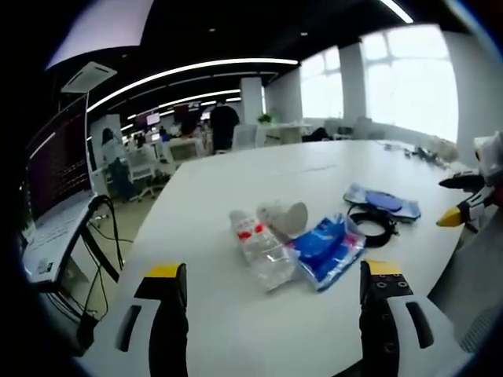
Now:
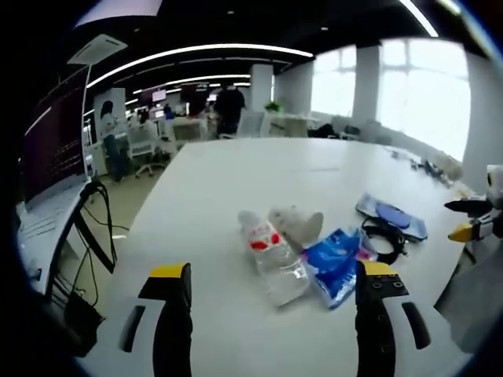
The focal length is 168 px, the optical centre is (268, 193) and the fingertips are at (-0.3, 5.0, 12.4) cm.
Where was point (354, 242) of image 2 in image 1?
[339, 227]
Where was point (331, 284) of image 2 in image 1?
[318, 268]
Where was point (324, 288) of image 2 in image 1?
[309, 271]
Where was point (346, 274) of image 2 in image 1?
[332, 259]
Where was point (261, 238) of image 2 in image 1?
[246, 230]
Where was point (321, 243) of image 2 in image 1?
[309, 232]
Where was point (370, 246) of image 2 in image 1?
[358, 230]
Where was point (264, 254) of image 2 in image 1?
[249, 242]
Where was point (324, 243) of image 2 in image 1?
[312, 232]
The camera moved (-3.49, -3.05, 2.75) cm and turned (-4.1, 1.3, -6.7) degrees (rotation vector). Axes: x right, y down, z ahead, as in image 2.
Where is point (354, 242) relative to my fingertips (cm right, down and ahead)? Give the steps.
Match in image 1: (339, 227)
Lens distortion: too large to triangulate
Estimated depth ≈ 25.1 cm
Right of the camera ≈ 14.7 cm
Down from the camera ≈ 8.3 cm
From the fingertips = (right, down, depth) - fingertips = (14.7, 8.3, 25.1) - (-0.3, 5.0, 12.4) = (15.0, 3.3, 12.7) cm
Between the fingers? no
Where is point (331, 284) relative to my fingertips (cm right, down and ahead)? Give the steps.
Match in image 1: (318, 268)
Lens distortion: too large to triangulate
Estimated depth ≈ 20.8 cm
Right of the camera ≈ 9.3 cm
Down from the camera ≈ 13.4 cm
From the fingertips = (right, down, depth) - fingertips = (9.3, 13.4, 20.8) - (-0.3, 5.0, 12.4) = (9.6, 8.4, 8.4) cm
Between the fingers? no
